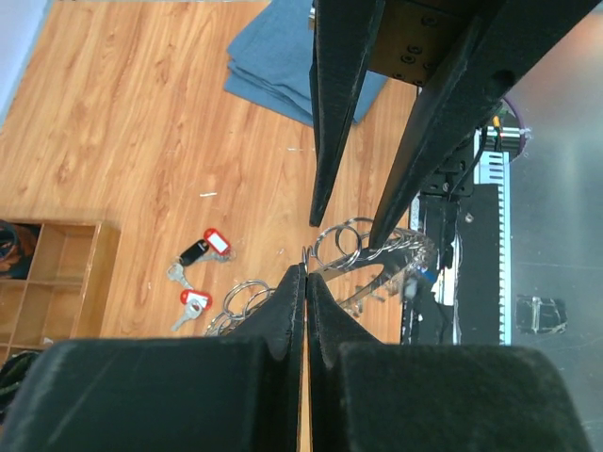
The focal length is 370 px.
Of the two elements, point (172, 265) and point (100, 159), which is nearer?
point (172, 265)

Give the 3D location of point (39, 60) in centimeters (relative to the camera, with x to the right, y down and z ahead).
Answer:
(-50.0, -31.4, 67.7)

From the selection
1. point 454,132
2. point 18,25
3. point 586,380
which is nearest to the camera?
point 454,132

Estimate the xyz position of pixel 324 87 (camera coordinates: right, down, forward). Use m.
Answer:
(0.006, -0.047, 0.122)

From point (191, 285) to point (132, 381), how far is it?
51.0cm

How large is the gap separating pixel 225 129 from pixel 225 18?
0.752 ft

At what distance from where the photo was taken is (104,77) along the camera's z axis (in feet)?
2.12

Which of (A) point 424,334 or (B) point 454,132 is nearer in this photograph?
(B) point 454,132

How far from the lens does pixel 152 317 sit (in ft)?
1.67

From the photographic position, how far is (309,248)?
0.51 m

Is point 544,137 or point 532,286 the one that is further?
point 544,137

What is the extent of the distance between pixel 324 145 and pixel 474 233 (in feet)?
1.36

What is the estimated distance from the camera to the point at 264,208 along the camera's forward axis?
1.759 feet

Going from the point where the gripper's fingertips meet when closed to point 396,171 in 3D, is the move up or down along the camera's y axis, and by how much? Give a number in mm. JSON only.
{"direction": "up", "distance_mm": 42}

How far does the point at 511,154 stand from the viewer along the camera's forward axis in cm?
51.4

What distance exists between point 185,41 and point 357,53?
646 mm

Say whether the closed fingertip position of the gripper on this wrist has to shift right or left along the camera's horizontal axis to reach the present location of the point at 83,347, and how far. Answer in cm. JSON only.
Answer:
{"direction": "left", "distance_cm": 2.0}

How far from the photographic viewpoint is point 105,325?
1.686 ft

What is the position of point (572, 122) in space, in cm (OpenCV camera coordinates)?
(37.7, -15.2, 51.7)

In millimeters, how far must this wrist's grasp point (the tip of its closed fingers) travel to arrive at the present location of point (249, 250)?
380

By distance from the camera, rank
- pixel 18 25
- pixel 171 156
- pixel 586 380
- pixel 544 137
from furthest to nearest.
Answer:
pixel 18 25 > pixel 171 156 > pixel 544 137 > pixel 586 380

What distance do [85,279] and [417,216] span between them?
0.46m

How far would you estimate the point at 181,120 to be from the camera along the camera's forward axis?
599 millimetres

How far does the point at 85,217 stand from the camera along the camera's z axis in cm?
56.8

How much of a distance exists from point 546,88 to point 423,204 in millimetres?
261

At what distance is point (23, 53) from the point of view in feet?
2.27

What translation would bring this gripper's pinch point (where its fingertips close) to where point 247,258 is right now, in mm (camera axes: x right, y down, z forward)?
(-83, 22, 368)
